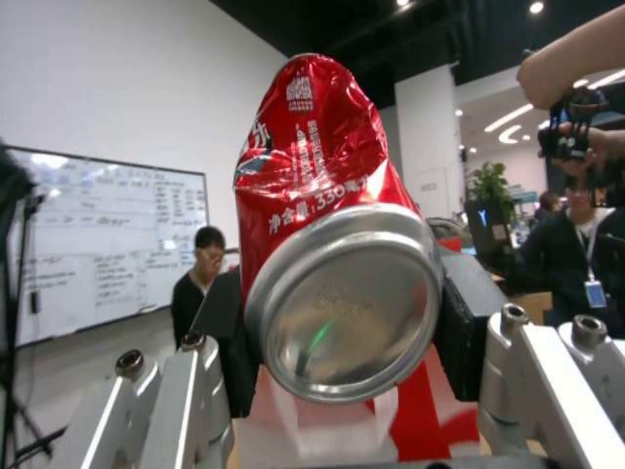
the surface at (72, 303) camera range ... 2.107 metres
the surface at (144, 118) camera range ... 2.738 metres
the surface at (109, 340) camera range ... 2.463 metres
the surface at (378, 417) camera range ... 0.277 metres
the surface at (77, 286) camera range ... 2.143 metres
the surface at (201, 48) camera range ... 3.331 metres
